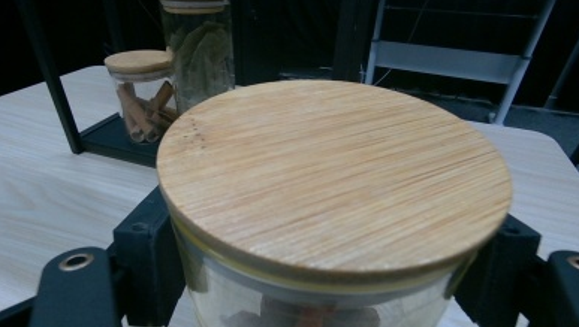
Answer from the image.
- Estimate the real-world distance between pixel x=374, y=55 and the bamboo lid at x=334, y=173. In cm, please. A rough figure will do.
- 203 cm
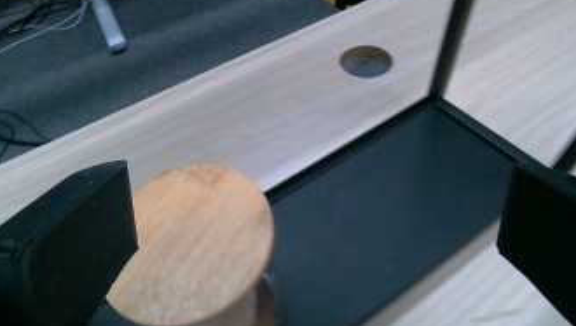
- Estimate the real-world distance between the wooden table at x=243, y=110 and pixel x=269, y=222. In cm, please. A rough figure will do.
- 21 cm
